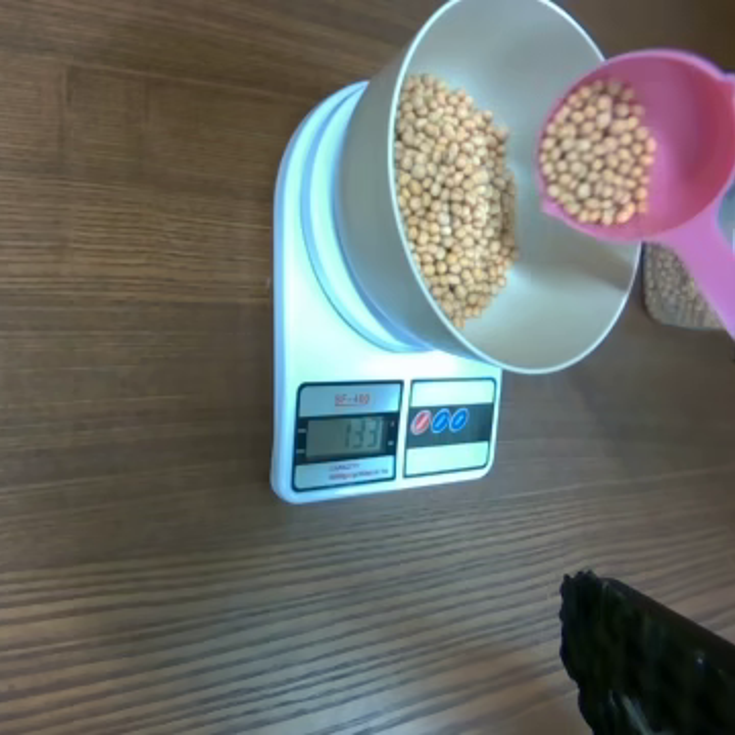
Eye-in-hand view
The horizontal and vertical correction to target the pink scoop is one hundred fifty-four millimetres right and fifty-seven millimetres up.
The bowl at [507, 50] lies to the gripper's right.
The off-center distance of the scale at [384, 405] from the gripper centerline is sixty millimetres right.
